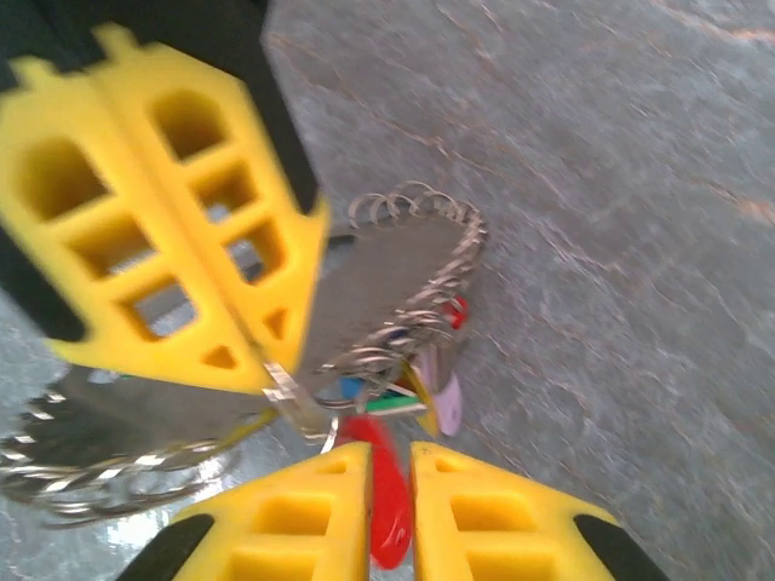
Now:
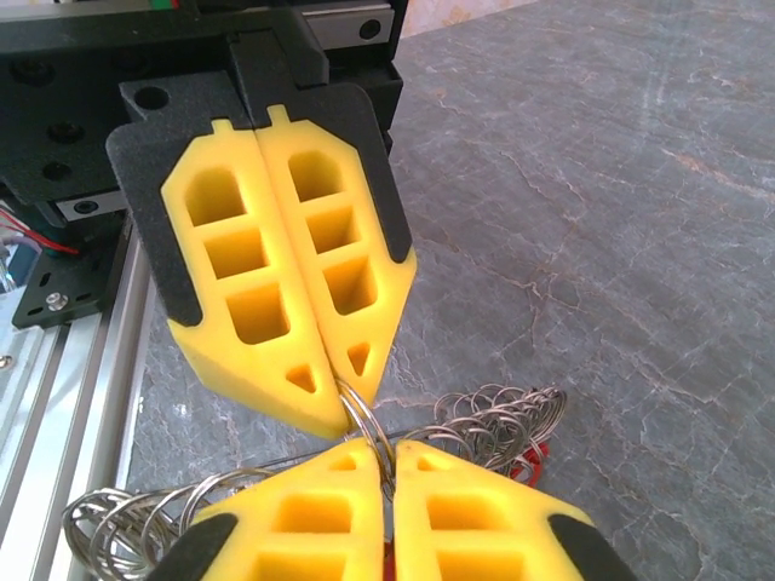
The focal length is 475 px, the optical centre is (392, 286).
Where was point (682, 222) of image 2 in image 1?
[607, 58]
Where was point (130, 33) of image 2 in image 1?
moved
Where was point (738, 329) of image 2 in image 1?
[648, 188]
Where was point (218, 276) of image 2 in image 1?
moved
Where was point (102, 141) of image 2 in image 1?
out of view
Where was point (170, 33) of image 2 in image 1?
moved
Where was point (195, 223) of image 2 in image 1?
moved
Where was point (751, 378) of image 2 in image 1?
[654, 241]
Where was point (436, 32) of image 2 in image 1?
out of view
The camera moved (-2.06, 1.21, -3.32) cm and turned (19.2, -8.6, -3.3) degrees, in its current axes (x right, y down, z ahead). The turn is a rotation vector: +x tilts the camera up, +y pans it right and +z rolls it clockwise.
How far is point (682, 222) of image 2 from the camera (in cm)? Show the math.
Match in image 1: (607, 58)
Lens distortion: small
With the camera's turn undone = (607, 58) rotated by (-19.2, 8.6, 3.3) degrees = (683, 236)
Shift in y = 236 - 222 = 14 px
Pixels from centre = 236 - 286 = -50 px
Depth = (focal length * move down - pixels from centre * move ahead) / shift = (475 * 1.21 - (-50) * (-3.32)) / 14 = (574.75 - 166) / 14 = 408.75 / 14 = 29.2 cm
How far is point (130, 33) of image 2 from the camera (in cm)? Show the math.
Match in image 1: it moved, so can't triangulate
Estimated depth ~ 9.1 cm
